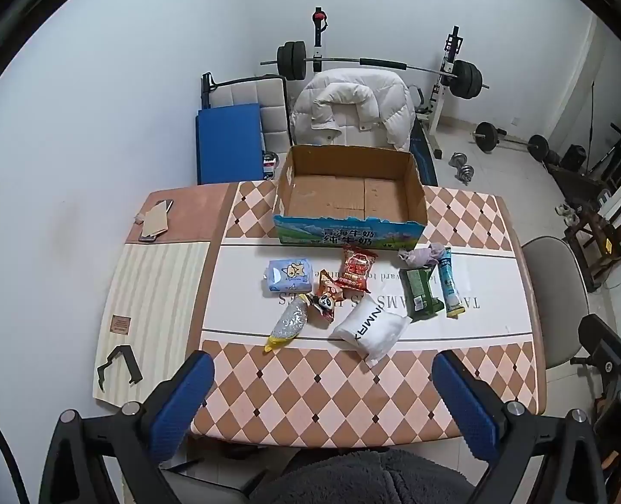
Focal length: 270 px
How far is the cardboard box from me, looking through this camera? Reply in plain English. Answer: Looks like 70.8 centimeters.
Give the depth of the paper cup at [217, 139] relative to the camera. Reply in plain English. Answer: I don't see the paper cup anywhere in the frame.
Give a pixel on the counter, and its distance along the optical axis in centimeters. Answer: [364, 395], 44.6 centimeters
